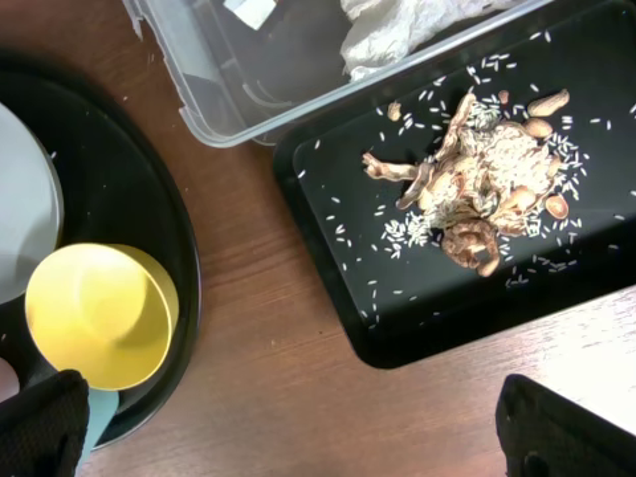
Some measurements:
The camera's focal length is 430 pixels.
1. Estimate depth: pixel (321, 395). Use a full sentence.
From the viewpoint of this photo, pixel (321, 395) is 0.375 m away.
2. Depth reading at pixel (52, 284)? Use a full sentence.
In camera coordinates, pixel (52, 284) has a depth of 0.331 m.
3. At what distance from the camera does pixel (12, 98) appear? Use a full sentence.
In camera coordinates, pixel (12, 98) has a depth of 0.331 m.
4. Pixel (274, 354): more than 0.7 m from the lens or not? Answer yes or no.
No.
